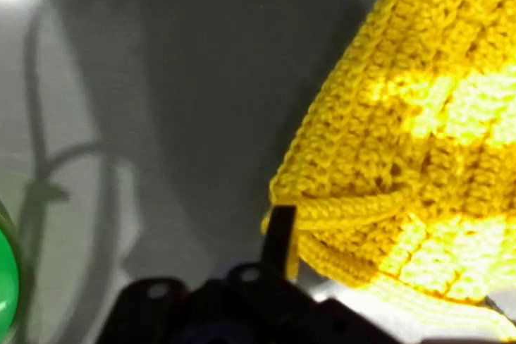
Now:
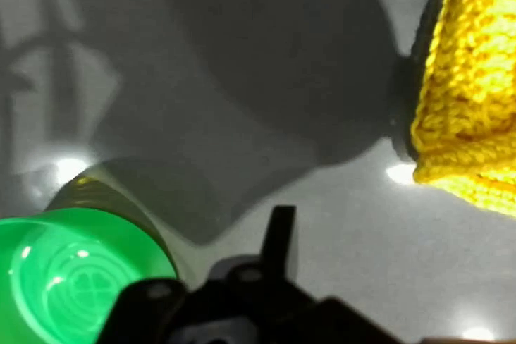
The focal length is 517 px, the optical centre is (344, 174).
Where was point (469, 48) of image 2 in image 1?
[327, 124]
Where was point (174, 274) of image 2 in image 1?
[16, 282]
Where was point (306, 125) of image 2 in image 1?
[188, 169]
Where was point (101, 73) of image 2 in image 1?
[16, 79]
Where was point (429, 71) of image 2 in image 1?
[295, 141]
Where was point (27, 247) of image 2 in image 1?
out of view
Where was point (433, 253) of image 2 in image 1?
hidden
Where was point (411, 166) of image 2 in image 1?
hidden
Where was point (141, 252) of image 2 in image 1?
out of view
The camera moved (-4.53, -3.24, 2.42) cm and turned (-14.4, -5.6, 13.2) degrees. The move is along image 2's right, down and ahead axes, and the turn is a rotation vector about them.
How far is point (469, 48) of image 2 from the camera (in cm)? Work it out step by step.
Same point in image 1: (327, 124)
Lens distortion: small
Corrected for the turn = (327, 124) rotated by (14.4, 5.6, -13.2) degrees = (351, -13)
Shift in x = 351 − 469 = -118 px
Pixels from centre = 351 − 344 = 7 px
Depth = (focal length × move right − pixels from centre × move ahead) / shift = (517 × (-4.53) − 7 × 2.42) / (-118) = (-2342.01 − 16.94) / (-118) = -2358.95 / (-118) = 20.0 cm
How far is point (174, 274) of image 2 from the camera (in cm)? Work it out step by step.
Same point in image 1: (16, 282)
Lens distortion: small
Corrected for the turn = (16, 282) rotated by (14.4, 5.6, -13.2) degrees = (108, 210)
Shift in x = 108 − 174 = -66 px
Pixels from centre = 108 − 344 = -236 px
Depth = (focal length × move right − pixels from centre × move ahead) / shift = (517 × (-4.53) − (-236) × 2.42) / (-66) = (-2342.01 − (-571.12)) / (-66) = -1770.89 / (-66) = 26.8 cm
